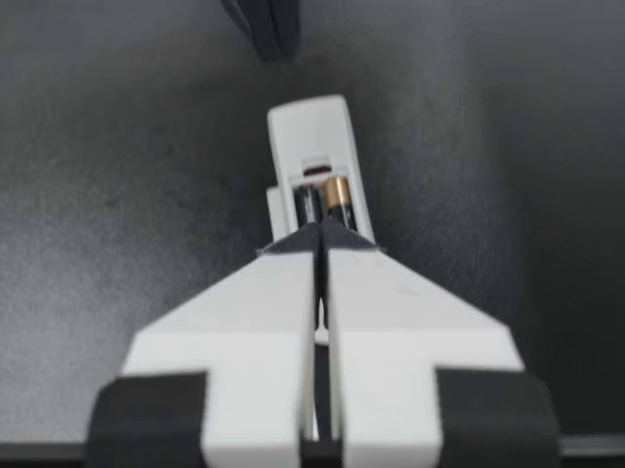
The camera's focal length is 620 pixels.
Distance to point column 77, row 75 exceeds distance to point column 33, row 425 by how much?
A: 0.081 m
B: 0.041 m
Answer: A: 0.081 m
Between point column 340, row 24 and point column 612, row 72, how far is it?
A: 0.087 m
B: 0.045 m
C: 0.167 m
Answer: C: 0.167 m
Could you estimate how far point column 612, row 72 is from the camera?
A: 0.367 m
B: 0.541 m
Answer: A: 0.367 m
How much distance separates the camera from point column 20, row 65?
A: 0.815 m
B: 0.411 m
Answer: B: 0.411 m
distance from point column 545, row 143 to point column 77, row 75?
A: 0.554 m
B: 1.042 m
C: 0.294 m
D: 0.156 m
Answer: C: 0.294 m
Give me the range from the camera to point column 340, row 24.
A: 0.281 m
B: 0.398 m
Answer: B: 0.398 m
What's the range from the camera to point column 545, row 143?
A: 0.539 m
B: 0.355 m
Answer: B: 0.355 m
